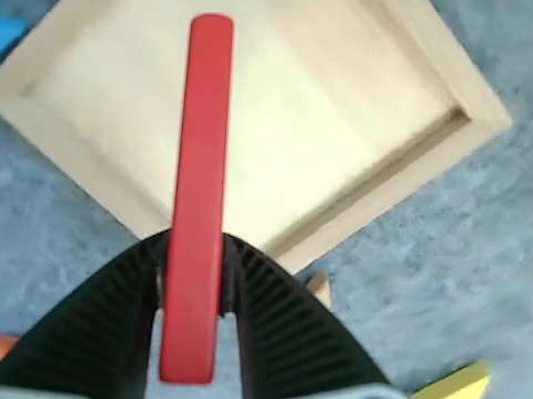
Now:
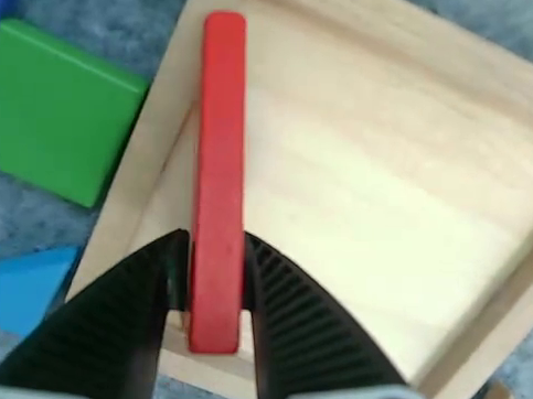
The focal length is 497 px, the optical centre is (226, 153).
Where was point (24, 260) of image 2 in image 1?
out of view
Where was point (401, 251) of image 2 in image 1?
[289, 136]
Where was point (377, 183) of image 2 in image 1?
[294, 71]
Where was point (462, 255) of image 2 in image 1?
[332, 156]
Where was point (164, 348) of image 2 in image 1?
[72, 143]
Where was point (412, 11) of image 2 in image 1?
out of view
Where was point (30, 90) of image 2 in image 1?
out of view
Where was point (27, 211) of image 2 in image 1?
out of view
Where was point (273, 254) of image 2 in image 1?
on the gripper
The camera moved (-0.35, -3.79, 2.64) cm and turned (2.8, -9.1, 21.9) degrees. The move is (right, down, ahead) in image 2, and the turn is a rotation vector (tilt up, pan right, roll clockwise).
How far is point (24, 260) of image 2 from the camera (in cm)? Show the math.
In image 1: out of view, so can't triangulate
Depth by eye ~ 13.9 cm
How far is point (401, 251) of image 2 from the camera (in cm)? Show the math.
In image 1: (289, 136)
Lens distortion: small
With the camera's turn undone = (289, 136) rotated by (-2.8, 9.1, -21.9) degrees = (363, 121)
Shift in y = 121 - 251 = -130 px
Pixels from centre = 121 - 153 = -32 px
Depth = (focal length * move down - pixels from centre * move ahead) / shift = (497 * (-3.79) - (-32) * 2.64) / (-130) = (-1883.63 - (-84.48)) / (-130) = -1799.15 / (-130) = 13.8 cm
